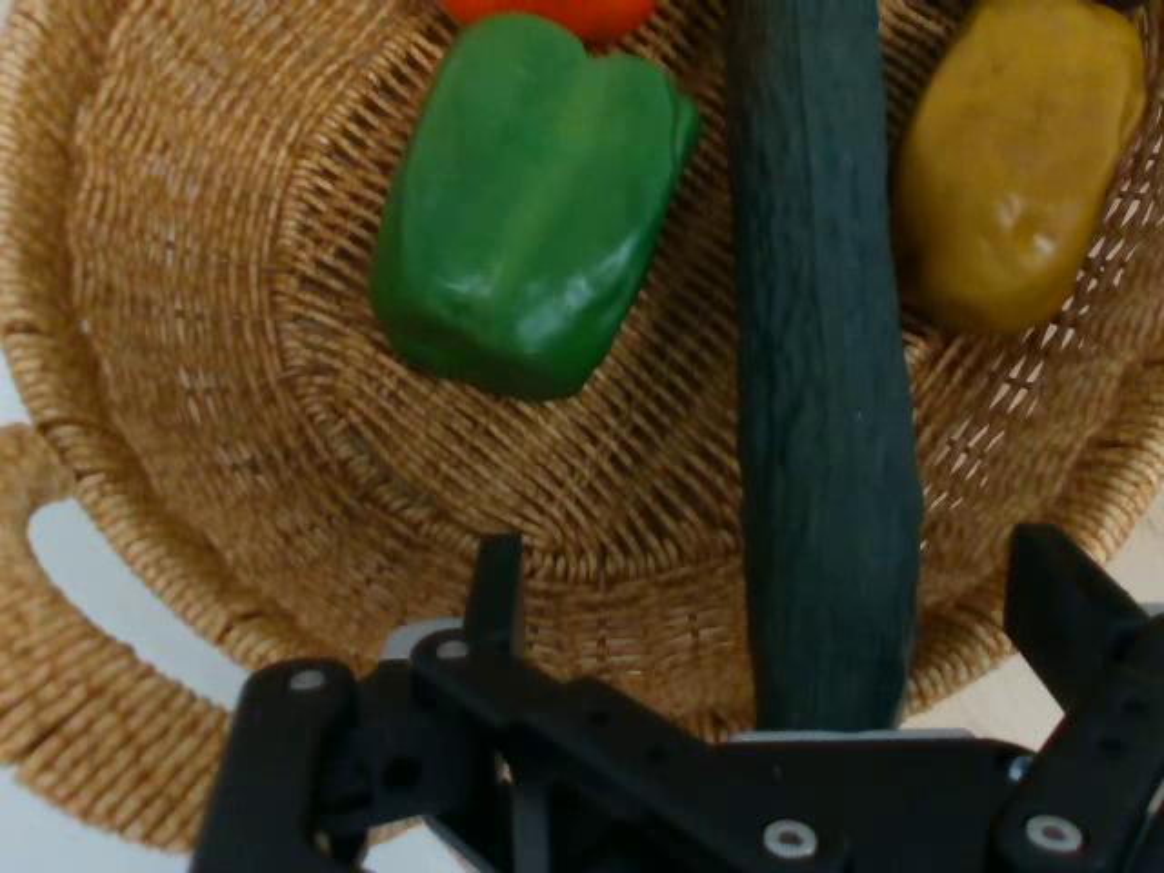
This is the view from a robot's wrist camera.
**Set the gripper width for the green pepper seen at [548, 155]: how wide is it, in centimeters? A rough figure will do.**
6

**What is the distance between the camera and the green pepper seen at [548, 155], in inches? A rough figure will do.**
9

